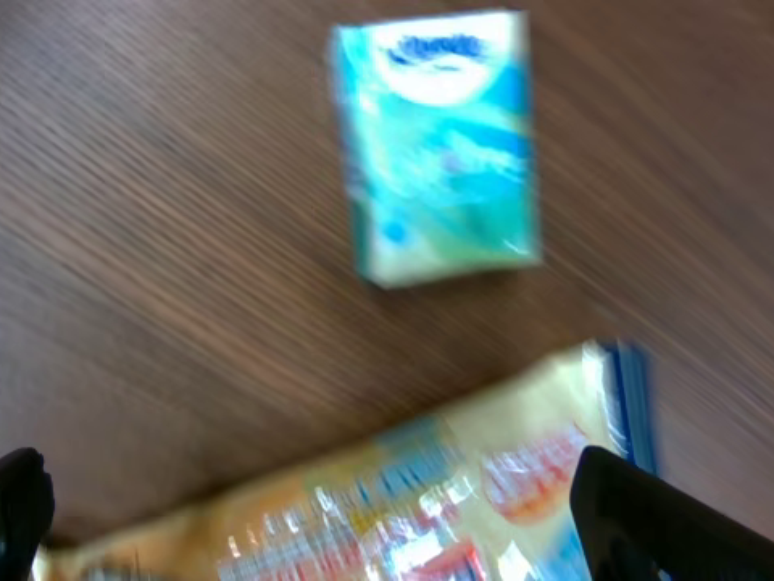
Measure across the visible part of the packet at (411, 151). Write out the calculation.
Actual size ≈ 5.4 cm
Edge pixels: (347, 158), (530, 139)
Size in the image = √((530 - 347)² + (158 - 139)²) = 184 px
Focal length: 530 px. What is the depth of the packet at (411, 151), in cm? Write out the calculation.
Distance = focal length · actual size / size in the image = 530 · 5.4 / 184 = 15.6 cm
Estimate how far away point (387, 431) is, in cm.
19.5
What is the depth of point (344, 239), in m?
0.18
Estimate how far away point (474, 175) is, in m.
0.15
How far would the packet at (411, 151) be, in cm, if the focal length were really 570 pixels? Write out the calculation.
Distance = focal length · actual size / size in the image = 570 · 5.4 / 184 = 16.7 cm
